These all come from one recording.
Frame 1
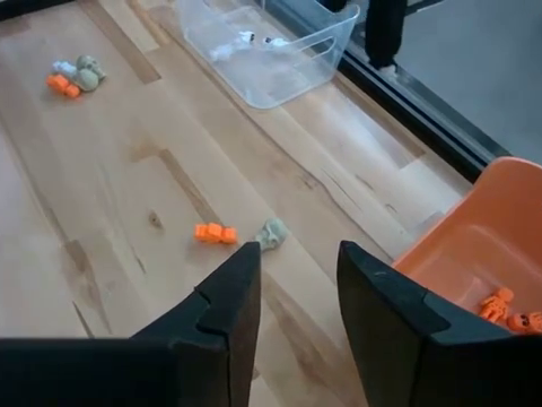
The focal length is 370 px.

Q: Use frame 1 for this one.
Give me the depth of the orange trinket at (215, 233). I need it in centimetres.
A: 30.3 centimeters
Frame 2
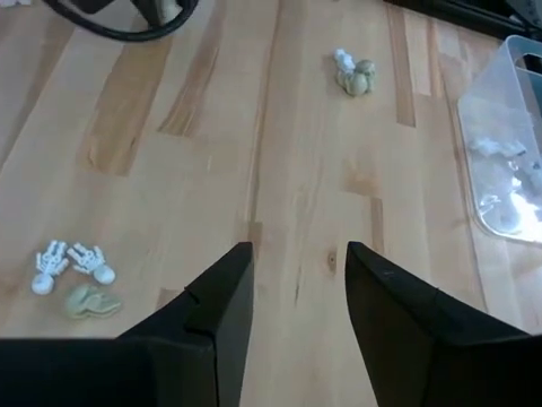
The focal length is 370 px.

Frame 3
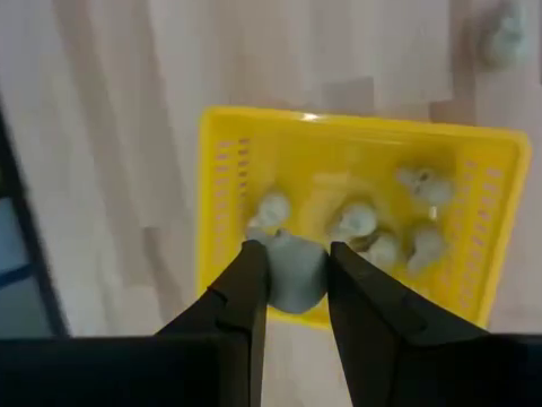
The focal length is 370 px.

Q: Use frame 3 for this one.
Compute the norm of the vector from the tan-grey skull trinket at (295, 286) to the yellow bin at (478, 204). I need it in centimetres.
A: 13.2 centimeters
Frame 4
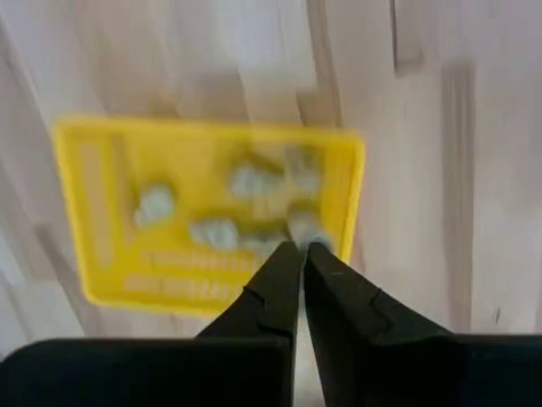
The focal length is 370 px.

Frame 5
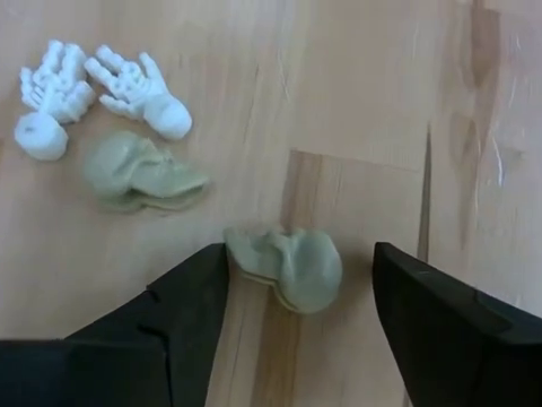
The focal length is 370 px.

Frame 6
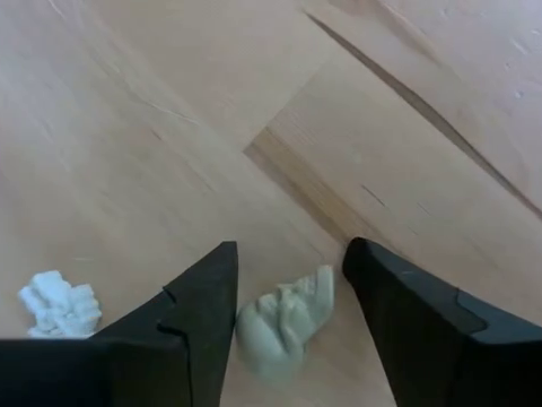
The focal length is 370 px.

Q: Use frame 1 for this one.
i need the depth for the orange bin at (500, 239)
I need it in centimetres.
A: 32.2 centimeters
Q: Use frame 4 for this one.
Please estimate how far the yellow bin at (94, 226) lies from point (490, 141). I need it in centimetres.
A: 23.7 centimeters
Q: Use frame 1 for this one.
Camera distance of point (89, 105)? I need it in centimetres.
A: 38.9 centimeters
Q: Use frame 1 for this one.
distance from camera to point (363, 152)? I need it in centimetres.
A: 37.7 centimeters
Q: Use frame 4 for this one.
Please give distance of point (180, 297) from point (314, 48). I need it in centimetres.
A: 16.5 centimeters
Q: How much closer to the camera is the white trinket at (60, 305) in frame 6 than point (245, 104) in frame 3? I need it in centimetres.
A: 12.9 centimeters
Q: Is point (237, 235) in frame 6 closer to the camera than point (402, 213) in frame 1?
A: yes
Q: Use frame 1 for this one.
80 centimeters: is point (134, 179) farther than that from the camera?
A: no
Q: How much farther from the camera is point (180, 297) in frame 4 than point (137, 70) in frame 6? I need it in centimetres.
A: 10.7 centimeters
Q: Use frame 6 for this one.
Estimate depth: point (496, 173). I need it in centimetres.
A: 10.4 centimeters
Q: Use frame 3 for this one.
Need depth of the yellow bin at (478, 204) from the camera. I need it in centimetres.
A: 18.5 centimeters
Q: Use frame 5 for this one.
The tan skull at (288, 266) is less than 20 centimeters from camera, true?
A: yes
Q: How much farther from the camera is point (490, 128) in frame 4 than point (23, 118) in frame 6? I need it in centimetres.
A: 9.3 centimeters
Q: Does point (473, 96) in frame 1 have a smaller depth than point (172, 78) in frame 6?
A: no
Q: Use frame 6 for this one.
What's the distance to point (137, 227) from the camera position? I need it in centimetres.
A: 11.4 centimeters
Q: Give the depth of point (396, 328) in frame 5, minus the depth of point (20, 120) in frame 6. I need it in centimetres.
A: -3.0 centimeters
